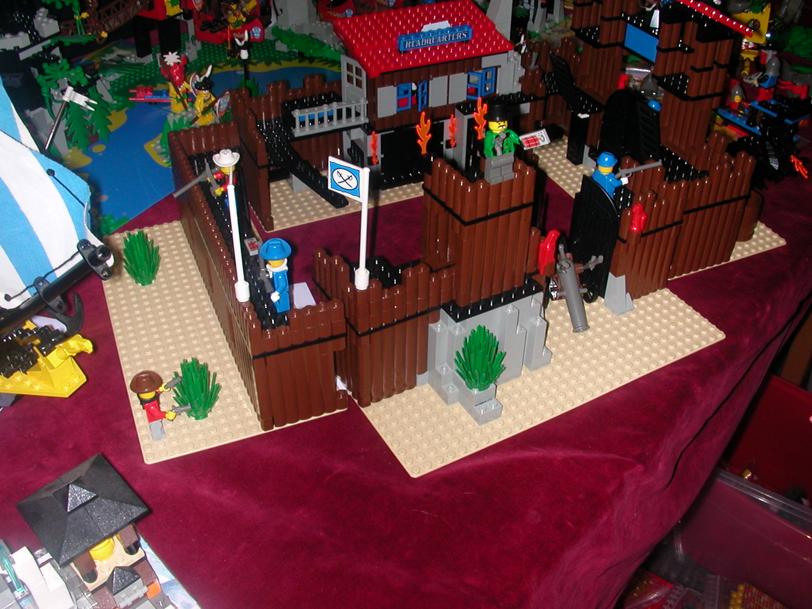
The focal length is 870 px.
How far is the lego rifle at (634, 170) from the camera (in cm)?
60.6
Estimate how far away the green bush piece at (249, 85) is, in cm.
86.0
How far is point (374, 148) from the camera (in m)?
0.698
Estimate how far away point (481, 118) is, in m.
0.512
